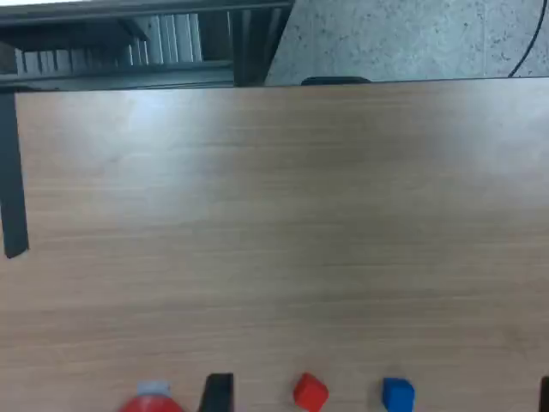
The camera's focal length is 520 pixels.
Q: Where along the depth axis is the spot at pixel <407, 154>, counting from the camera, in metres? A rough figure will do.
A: 0.53 m
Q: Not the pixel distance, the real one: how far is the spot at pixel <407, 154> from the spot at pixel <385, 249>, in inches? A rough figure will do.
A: 4 in
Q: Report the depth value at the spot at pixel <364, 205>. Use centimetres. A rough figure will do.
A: 53 cm
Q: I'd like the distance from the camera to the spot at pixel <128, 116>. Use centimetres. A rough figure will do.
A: 51 cm
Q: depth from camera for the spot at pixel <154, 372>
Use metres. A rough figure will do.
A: 0.54 m
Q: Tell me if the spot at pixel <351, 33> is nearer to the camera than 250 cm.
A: yes
